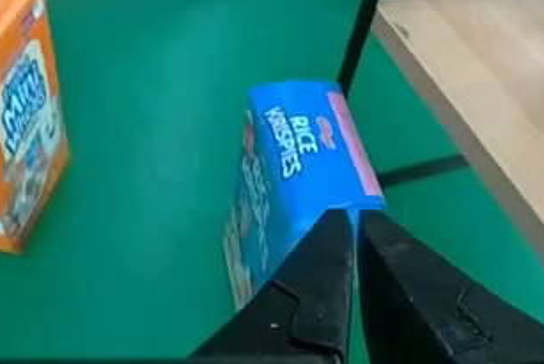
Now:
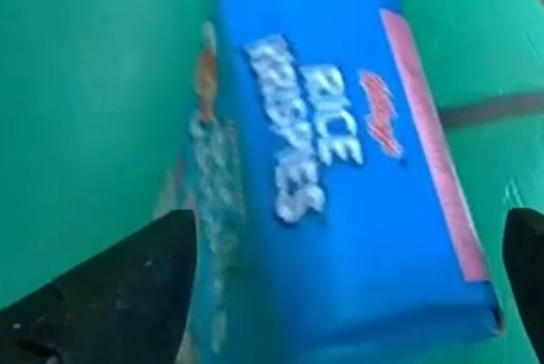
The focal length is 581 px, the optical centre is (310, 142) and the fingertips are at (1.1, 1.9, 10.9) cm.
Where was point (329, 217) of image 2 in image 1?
[303, 173]
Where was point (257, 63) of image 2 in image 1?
[270, 118]
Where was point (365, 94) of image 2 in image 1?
[319, 126]
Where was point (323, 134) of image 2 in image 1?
[299, 142]
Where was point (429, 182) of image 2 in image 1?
[349, 158]
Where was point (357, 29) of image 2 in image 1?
[315, 100]
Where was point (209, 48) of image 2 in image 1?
[249, 120]
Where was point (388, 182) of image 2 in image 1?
[330, 158]
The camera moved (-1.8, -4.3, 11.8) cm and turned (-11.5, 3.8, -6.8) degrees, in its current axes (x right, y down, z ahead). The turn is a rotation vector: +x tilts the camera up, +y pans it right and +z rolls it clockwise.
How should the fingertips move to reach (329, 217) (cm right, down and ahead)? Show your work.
Match in image 1: (303, 173)
Lens distortion: small
With the camera's turn undone = (303, 173) rotated by (11.5, -3.8, 6.8) degrees = (267, 52)
Disparity in y = 52 - 217 = -165 px
Pixels from centre = 52 - 142 = -90 px
Depth = (focal length · move down - pixels from centre · move ahead) / disparity = (581 · (-4.3) - (-90) · 11.8) / (-165) = (-2498.3 - (-1062)) / (-165) = -1436.3 / (-165) = 8.7 cm
Right of the camera = (x - centre x) · depth / focal length = (329 - 310) · 8.7 / 581 = 0.3 cm
Down from the camera = (y - centre y) · depth / focal length = (217 - 142) · 8.7 / 581 = 1.1 cm
From the fingertips = (right, down, depth) - fingertips = (0.3, 1.1, 8.7) - (1.1, 1.9, 10.9) = (-0.8, -0.8, -2.2) cm
Would the fingertips close on that exact spot? maybe
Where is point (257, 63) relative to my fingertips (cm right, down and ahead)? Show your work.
Match in image 1: (270, 118)
Lens distortion: small
With the camera's turn undone = (270, 118) rotated by (11.5, -3.8, 6.8) degrees = (240, -9)
Disparity in y = -9 - 63 = -72 px
Pixels from centre = -9 - 142 = -151 px
Depth = (focal length · move down - pixels from centre · move ahead) / disparity = (581 · (-4.3) - (-151) · 11.8) / (-72) = (-2498.3 - (-1781.8)) / (-72) = -716.5 / (-72) = 10.0 cm
Right of the camera = (x - centre x) · depth / focal length = (257 - 310) · 10.0 / 581 = -0.9 cm
Down from the camera = (y - centre y) · depth / focal length = (63 - 142) · 10.0 / 581 = -1.4 cm
From the fingertips = (right, down, depth) - fingertips = (-0.9, -1.4, 10.0) - (1.1, 1.9, 10.9) = (-2.0, -3.3, -0.9) cm
Would the fingertips close on that exact spot? no
